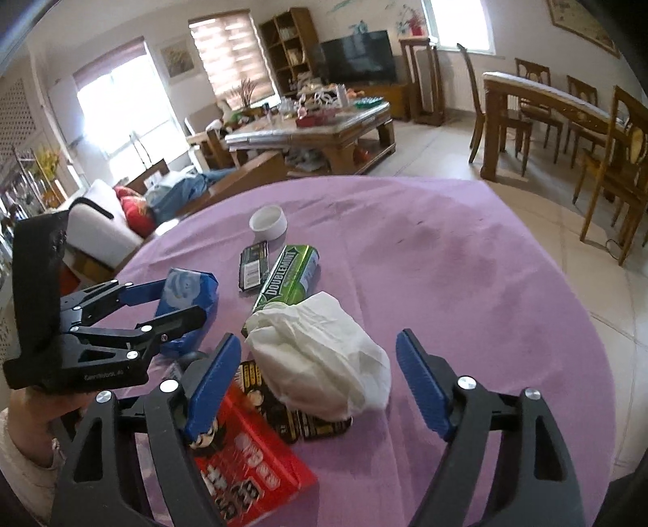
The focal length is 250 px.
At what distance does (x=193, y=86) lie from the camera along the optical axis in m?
2.56

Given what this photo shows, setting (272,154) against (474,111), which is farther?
(474,111)

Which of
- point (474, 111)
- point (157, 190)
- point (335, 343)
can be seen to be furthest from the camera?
point (474, 111)

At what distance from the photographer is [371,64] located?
7.629ft

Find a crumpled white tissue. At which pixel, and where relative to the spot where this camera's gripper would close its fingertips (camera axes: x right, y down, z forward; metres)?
(320, 357), offset (0.000, 0.001, -0.021)

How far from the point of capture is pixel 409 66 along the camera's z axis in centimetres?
204.9

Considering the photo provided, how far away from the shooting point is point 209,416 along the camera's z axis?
7.3cm

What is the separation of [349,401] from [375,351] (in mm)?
27

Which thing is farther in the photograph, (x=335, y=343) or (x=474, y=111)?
(x=474, y=111)

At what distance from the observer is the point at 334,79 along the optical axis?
2.83 meters

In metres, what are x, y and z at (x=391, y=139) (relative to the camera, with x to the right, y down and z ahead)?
(0.627, -1.153, 1.891)

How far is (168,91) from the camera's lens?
2.34m

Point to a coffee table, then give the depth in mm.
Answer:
[308,130], 1528 mm

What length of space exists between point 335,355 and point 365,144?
6.935 ft

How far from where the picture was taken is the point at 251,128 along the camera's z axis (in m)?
2.11

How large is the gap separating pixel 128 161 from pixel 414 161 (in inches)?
135.36

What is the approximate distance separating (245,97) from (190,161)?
55.59 inches

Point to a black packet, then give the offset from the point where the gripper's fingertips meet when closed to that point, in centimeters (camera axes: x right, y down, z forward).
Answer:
(308, 422), offset (-0.7, 4.6, -0.8)

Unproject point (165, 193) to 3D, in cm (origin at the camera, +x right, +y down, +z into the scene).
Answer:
(-63.5, -32.9, 86.2)

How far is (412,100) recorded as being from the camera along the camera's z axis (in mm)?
2307

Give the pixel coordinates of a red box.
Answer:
[247,458]
